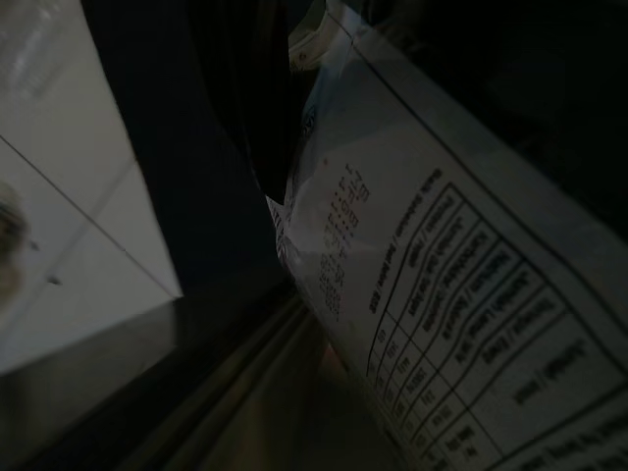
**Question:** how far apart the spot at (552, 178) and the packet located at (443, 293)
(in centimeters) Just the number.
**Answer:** 3.3

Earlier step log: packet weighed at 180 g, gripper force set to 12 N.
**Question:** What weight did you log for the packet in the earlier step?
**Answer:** The logged weight was 180 g.

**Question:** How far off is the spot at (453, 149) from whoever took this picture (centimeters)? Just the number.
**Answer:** 8.1

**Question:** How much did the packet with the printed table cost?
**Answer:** I can't tell the packet's price from this photo.

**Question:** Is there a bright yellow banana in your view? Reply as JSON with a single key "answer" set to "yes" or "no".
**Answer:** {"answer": "no"}

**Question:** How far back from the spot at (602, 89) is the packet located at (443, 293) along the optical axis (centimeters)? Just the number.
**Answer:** 2.5

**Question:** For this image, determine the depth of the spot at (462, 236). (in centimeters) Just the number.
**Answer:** 8.2

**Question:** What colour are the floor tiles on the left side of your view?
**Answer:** The floor tiles are white or light grey.

